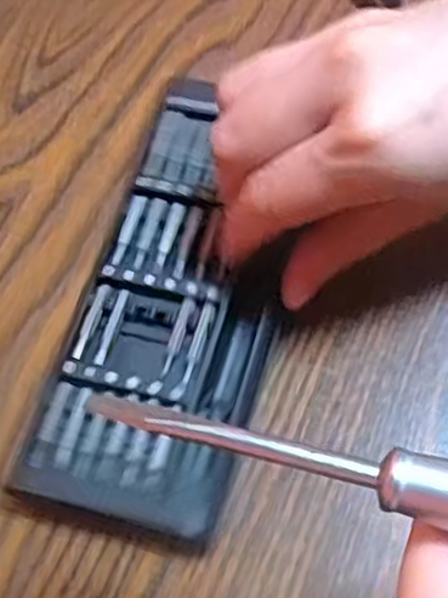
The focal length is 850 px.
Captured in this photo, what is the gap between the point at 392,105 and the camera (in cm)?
20.8

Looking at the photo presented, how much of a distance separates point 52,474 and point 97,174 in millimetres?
118

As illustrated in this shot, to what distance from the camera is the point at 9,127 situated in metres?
0.33

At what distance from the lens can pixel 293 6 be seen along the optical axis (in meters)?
0.34

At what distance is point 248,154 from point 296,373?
7.4cm

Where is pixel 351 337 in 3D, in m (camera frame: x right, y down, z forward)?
(0.042, 0.013, 0.273)

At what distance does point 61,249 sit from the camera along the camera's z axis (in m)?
0.30

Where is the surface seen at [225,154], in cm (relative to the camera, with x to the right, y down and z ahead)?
(0.1, -3.9, 23.8)

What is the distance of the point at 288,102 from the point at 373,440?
104mm

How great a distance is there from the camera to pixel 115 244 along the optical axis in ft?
0.93

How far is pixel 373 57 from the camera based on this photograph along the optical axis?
0.21 meters

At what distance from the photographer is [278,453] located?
158mm

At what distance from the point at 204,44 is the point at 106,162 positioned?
6.4 centimetres

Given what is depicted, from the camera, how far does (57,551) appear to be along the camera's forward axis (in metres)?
0.25

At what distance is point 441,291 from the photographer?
0.28m

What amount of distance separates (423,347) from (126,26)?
17.6 centimetres

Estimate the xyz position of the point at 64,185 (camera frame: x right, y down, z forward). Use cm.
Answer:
(-5.6, -4.0, 31.6)
